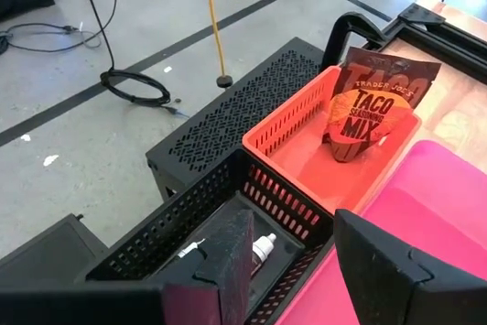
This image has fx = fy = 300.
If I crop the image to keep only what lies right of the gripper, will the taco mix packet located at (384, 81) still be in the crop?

yes

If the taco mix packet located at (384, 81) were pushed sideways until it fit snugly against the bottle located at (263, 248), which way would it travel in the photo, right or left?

left

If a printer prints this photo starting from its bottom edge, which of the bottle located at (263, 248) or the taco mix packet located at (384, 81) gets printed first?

the bottle

